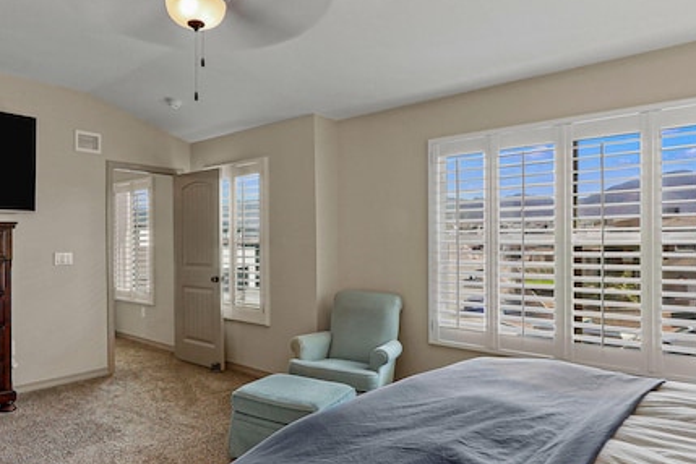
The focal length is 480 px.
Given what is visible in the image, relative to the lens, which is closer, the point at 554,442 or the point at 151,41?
the point at 554,442

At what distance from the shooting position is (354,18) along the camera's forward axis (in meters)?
2.93

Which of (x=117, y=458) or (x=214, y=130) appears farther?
(x=214, y=130)

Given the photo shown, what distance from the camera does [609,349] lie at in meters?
3.22

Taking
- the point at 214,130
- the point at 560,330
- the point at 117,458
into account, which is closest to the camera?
the point at 117,458

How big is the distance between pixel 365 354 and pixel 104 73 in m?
3.22

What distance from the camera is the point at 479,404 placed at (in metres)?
1.70

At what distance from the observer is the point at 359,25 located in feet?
9.81

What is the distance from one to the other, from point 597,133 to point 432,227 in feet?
4.19

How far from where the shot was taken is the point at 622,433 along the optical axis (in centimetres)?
155

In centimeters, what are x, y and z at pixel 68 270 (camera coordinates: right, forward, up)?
(-261, 422, -36)

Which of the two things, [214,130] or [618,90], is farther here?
[214,130]

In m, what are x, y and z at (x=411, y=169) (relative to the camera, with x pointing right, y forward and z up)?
(0.50, 4.05, 0.52)

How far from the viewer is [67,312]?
4.19 m

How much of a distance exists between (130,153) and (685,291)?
468 cm

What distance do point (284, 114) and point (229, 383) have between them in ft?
8.37

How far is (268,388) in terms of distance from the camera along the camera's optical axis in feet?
9.67

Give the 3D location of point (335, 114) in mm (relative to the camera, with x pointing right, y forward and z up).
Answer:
(-137, 4345, 1063)

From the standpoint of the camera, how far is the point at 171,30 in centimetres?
302

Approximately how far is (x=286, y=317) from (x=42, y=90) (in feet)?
9.89

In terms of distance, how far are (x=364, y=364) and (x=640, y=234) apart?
207 cm

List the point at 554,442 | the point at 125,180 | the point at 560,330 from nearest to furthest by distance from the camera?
the point at 554,442 → the point at 560,330 → the point at 125,180

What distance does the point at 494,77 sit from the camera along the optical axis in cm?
351
